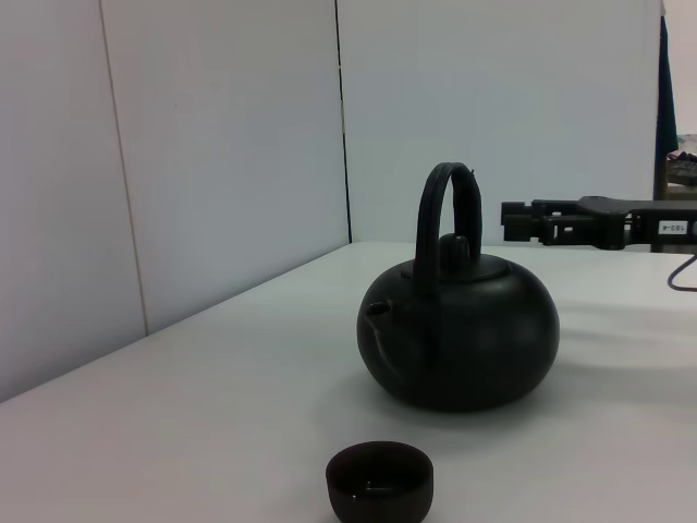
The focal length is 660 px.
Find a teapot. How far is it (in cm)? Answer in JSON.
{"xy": [459, 324], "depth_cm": 39.6}
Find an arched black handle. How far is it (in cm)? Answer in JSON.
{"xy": [468, 198], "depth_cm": 46.0}
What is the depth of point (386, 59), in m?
0.890
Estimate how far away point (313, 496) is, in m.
0.351
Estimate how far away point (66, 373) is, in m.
0.561
